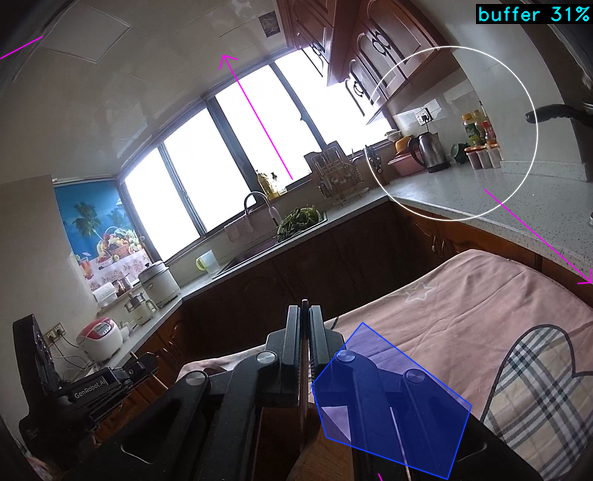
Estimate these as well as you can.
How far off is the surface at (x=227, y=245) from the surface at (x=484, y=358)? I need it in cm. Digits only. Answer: 185
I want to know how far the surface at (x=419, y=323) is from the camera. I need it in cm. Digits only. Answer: 32
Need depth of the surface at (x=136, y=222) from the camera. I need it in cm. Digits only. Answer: 199
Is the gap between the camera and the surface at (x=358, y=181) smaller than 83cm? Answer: No
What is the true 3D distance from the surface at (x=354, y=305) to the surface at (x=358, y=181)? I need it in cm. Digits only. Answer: 81
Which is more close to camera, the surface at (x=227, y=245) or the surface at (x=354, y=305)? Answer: surface at (x=354, y=305)
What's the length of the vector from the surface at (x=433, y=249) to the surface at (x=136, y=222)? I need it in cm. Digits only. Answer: 262
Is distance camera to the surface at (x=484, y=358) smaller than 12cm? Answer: No
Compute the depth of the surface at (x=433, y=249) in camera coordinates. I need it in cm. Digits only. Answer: 75
